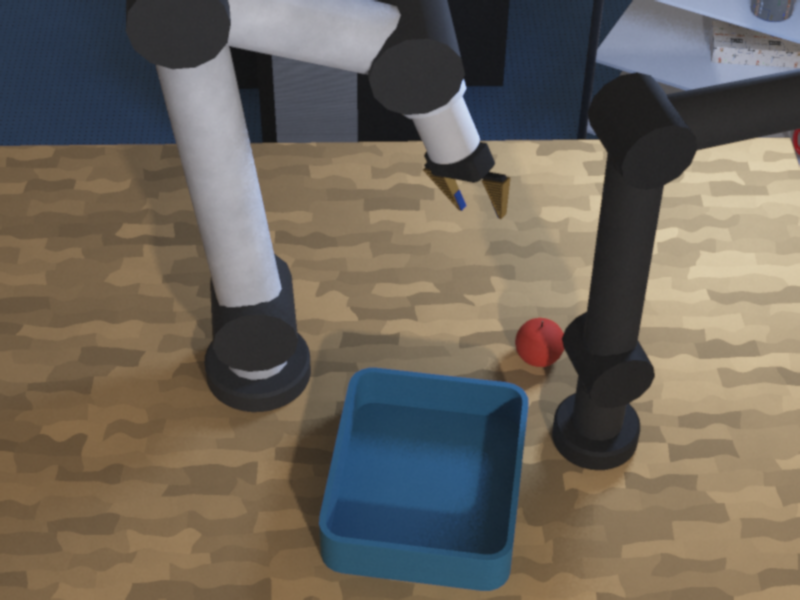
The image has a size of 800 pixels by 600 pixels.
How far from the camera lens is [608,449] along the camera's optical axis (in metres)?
1.871

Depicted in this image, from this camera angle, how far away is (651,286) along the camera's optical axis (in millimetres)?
2117

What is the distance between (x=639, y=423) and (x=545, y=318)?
194 mm

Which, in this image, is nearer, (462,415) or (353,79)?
(462,415)

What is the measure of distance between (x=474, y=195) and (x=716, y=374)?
464 millimetres

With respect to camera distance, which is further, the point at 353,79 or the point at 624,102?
the point at 353,79

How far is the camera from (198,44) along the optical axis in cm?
154.2

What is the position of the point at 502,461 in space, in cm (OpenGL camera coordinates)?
(12.8, -20.1, -189.6)

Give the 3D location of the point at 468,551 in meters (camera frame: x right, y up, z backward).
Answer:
(0.081, -0.298, -1.802)

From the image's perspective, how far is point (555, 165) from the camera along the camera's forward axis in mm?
2293

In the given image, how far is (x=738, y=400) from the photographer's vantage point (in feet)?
6.476

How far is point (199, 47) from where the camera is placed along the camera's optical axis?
1.545 meters

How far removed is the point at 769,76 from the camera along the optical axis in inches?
63.76

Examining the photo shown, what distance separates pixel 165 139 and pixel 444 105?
6.189 feet

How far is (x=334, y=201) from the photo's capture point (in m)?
2.232

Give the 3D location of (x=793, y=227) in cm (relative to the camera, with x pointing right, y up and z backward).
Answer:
(57.0, 10.5, -220.4)

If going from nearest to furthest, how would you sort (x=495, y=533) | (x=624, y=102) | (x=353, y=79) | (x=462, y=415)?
(x=624, y=102)
(x=495, y=533)
(x=462, y=415)
(x=353, y=79)

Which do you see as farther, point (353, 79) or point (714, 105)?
point (353, 79)

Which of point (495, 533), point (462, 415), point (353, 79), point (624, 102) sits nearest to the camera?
point (624, 102)

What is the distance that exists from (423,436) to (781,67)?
1.296 meters

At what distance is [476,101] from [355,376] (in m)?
1.783

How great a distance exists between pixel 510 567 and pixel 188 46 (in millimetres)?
703

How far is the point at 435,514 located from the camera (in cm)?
183.9
